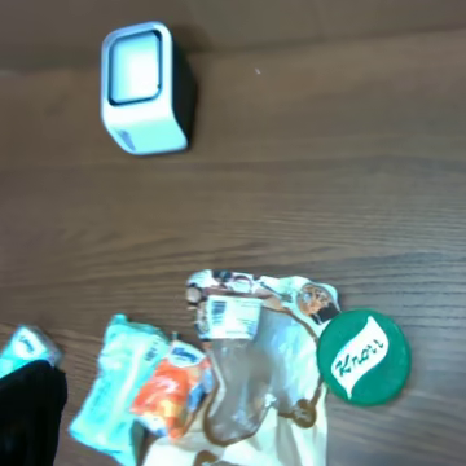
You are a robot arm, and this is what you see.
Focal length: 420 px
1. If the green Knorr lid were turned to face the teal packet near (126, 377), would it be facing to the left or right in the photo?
left
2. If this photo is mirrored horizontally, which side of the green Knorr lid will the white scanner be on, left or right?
right
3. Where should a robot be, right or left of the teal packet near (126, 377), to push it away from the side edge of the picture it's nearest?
left
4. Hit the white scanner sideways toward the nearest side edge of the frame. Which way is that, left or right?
left
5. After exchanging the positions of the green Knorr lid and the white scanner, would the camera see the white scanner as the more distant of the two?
no
